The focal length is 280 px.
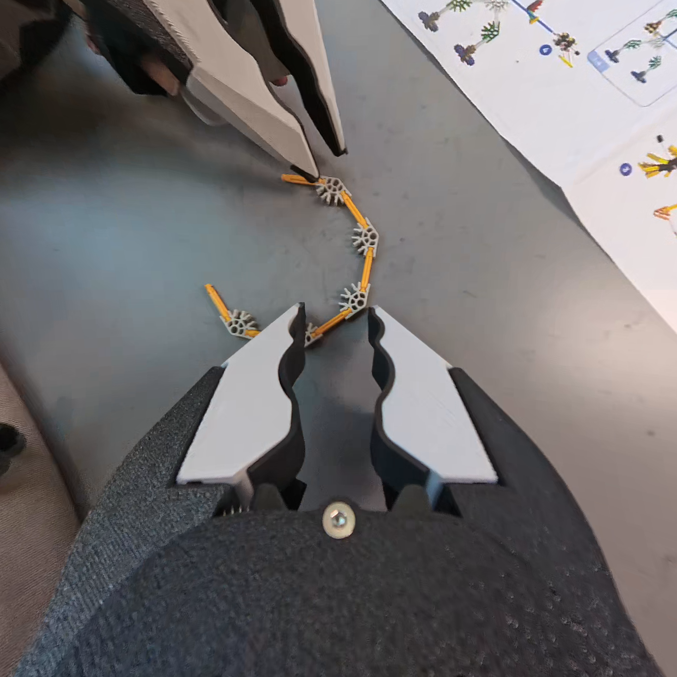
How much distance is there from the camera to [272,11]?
0.117 metres

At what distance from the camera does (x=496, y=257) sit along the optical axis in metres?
0.154

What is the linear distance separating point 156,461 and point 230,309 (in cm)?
10.8

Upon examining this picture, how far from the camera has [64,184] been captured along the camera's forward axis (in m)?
0.176

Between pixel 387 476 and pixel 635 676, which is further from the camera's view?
pixel 387 476

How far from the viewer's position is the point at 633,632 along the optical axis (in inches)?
1.71

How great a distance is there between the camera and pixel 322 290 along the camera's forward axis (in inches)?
6.26

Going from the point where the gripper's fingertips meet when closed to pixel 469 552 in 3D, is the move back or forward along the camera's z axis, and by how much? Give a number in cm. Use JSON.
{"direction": "back", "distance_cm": 10.5}

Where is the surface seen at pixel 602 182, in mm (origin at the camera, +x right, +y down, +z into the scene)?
(143, -85, 154)

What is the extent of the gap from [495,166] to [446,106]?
47 mm

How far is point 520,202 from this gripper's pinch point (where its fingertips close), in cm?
11.8

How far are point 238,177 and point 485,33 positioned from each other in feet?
0.556

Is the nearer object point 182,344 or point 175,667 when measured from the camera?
point 175,667

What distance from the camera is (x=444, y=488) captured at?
6.2cm

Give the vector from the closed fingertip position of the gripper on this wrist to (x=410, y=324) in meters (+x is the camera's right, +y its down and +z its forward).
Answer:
(0.039, 0.007, 0.001)

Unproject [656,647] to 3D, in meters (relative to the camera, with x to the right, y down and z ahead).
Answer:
(0.146, 0.142, 0.131)

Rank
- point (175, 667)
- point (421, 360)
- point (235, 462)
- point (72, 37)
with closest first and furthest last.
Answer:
point (175, 667), point (235, 462), point (421, 360), point (72, 37)

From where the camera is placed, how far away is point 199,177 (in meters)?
0.171

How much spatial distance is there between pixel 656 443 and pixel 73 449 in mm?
304

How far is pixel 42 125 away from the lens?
18.2 cm

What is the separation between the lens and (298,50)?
0.124m

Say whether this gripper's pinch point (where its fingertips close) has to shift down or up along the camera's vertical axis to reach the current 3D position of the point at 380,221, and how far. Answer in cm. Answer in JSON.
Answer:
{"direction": "up", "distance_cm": 5.2}

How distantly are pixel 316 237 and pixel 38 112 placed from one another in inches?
7.94

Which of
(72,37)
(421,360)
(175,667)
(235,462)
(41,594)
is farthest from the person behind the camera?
(72,37)

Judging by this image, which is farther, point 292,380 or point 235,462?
point 292,380

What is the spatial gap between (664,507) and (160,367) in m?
0.266

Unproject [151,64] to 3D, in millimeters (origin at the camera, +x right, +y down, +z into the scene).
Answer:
(-77, -113, 117)
